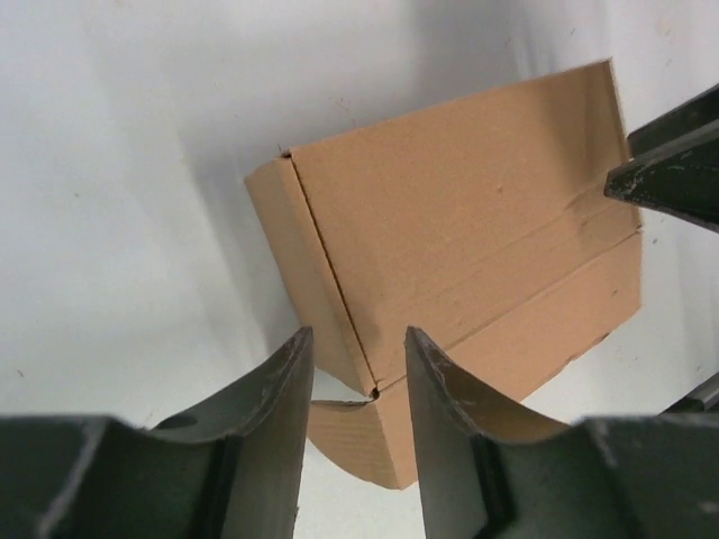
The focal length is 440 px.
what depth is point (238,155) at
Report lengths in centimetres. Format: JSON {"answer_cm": 17.7}
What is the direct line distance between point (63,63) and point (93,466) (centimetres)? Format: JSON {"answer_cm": 16.3}
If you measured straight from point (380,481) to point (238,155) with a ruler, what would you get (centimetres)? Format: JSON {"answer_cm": 14.3}
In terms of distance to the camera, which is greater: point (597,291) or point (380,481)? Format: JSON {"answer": "point (597,291)"}
